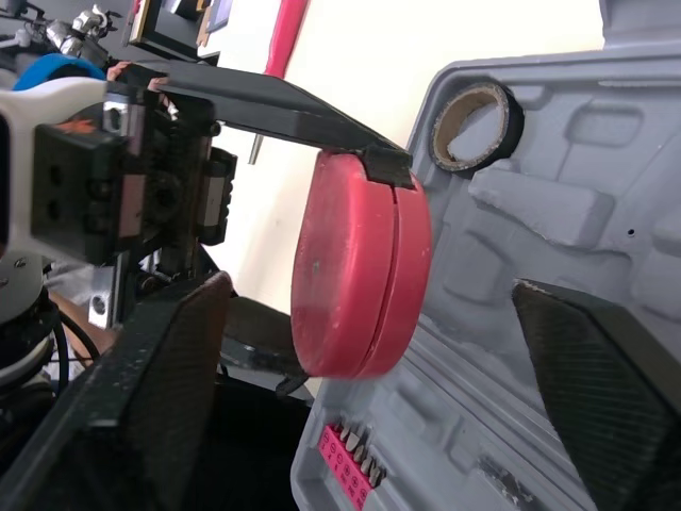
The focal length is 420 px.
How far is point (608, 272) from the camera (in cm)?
13.2
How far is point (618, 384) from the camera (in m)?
0.061
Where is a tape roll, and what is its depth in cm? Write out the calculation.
Pixel: (481, 95)
Opposite edges: (430, 146), (520, 107)
Size in the image = √((520 − 430)² + (146 − 107)²) = 98 px
True size ≈ 4.3 cm
Distance from the camera = focal length × true size / size in the image = 420 × 4.3 / 98 = 18.4 cm
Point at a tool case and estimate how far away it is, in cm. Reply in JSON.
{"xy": [578, 212], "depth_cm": 13.7}
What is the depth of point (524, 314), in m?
0.090
